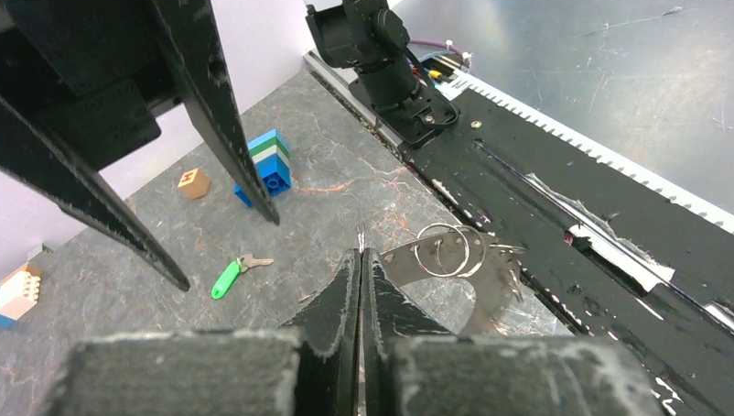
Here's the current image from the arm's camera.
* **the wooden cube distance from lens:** 22.5 inches.
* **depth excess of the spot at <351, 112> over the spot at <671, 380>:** 13.2 inches.
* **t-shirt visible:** N.
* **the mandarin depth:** Not in view.
